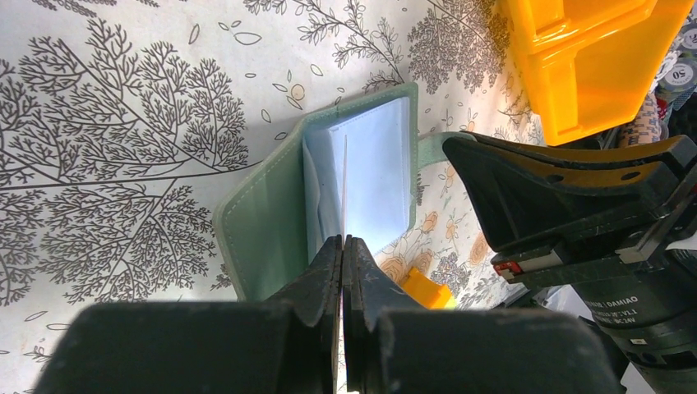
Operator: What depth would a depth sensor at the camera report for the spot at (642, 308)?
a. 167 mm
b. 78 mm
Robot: a
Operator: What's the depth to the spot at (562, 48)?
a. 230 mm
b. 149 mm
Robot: a
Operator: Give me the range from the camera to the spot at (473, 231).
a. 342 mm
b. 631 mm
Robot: a
